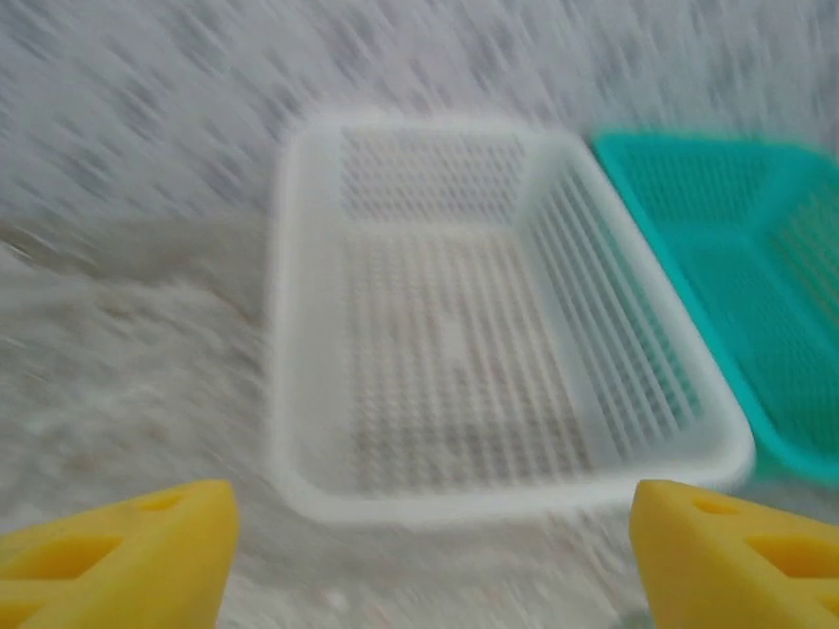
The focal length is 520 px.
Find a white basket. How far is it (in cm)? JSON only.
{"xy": [490, 353], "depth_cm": 42.3}
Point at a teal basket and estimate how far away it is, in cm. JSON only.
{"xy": [736, 215], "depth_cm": 56.5}
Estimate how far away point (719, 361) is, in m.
0.319
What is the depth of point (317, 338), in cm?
35.6
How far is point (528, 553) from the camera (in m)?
0.331
